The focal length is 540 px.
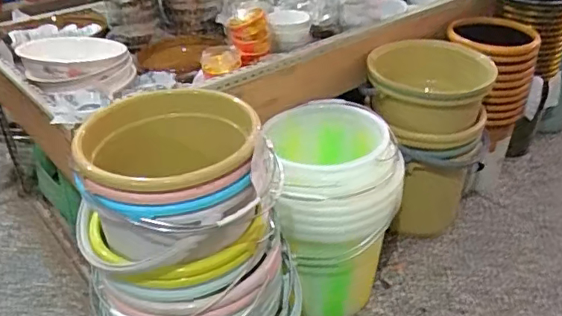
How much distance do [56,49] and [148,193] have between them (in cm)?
73.4

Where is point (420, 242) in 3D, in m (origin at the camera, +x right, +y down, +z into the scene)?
(0.428, 0.260, 1.655)

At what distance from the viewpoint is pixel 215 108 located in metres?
1.00

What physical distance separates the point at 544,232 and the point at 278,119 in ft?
3.25

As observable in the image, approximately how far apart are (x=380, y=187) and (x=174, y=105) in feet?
1.57

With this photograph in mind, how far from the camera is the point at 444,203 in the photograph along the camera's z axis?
1596mm

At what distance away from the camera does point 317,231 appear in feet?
3.84

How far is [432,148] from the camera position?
1.49 metres

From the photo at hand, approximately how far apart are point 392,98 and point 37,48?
0.93m

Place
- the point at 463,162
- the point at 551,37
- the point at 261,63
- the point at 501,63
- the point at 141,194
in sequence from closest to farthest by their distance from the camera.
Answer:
the point at 141,194, the point at 261,63, the point at 463,162, the point at 501,63, the point at 551,37

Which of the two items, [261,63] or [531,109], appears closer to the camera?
[261,63]

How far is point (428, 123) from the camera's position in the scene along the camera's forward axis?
57.82 inches

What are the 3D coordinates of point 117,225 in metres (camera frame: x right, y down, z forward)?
(-0.253, 0.104, 0.838)

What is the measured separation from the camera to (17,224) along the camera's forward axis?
173.5 cm

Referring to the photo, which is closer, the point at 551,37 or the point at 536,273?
the point at 536,273

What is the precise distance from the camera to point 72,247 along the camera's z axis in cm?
161.7

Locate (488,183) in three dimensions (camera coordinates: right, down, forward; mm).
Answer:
(754, 93, 1943)

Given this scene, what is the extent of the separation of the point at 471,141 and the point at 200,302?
966 mm

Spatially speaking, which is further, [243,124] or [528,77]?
[528,77]

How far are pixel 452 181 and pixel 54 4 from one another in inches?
68.19

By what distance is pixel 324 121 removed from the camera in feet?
4.50

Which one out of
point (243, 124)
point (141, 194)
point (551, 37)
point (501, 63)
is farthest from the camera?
point (551, 37)

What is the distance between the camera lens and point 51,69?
3.821 feet
